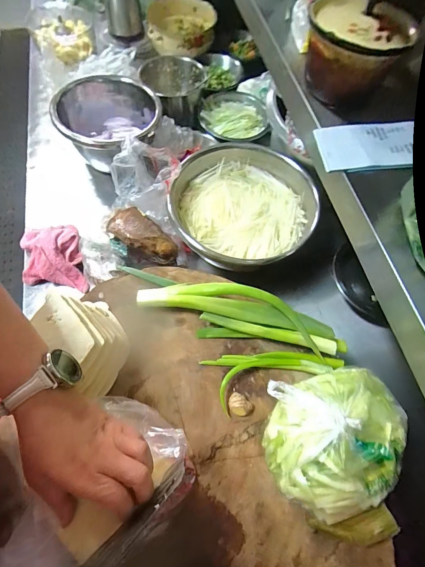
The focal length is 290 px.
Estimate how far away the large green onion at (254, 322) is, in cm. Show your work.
Opposite edges: (137, 290), (343, 343)
Actual size ≈ 28.9 cm
Apparent size = √((343 - 137)² + (343 - 290)²) = 213 px
Distance from the camera = focal length · actual size / apparent size = 290 · 28.9 / 213 = 39.3 cm
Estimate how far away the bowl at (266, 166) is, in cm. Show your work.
Opposite edges: (167, 204), (320, 205)
Actual size ≈ 28.6 cm
Apparent size = √((320 - 167)² + (205 - 204)²) = 153 px
Distance from the camera = focal length · actual size / apparent size = 290 · 28.6 / 153 = 54.2 cm
